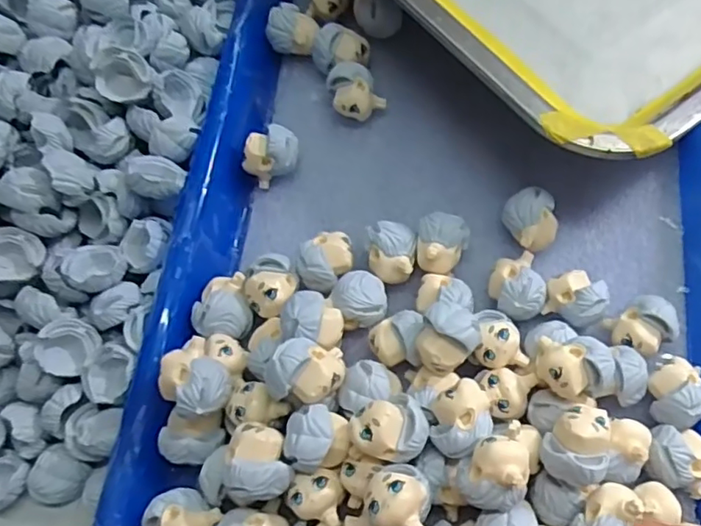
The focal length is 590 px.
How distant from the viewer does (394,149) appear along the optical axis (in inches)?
11.84

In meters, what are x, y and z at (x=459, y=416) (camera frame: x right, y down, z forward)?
(0.040, 0.055, 0.208)

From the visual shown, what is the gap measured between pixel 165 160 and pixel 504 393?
18.8 centimetres

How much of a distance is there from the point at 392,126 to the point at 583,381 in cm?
16.3

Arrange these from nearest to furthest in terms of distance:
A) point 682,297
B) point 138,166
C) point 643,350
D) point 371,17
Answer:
point 643,350 → point 682,297 → point 138,166 → point 371,17

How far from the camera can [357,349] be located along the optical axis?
0.871 ft

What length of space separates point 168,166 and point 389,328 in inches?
5.05

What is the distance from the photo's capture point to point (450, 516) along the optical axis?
0.732 ft

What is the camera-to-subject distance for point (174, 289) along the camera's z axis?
10.56 inches

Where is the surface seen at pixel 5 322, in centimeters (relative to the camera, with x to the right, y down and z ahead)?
(-15.0, 2.7, 29.0)

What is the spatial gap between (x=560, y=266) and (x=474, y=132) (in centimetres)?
8.1

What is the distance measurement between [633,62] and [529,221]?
9.0 centimetres

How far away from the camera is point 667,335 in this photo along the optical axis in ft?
0.736

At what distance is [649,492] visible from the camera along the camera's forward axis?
7.86 inches

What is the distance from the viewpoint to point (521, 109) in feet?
0.751

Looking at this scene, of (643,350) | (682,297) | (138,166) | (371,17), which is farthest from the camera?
(371,17)

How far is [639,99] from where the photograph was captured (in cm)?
24.8

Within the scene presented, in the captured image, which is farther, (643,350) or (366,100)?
(366,100)

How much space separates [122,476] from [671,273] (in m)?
0.247

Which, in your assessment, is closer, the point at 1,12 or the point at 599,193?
the point at 599,193

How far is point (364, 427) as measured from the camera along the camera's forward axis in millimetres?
210

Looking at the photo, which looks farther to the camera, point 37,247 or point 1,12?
point 1,12

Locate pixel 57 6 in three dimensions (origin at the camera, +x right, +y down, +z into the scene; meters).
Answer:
(-0.140, -0.125, 0.322)
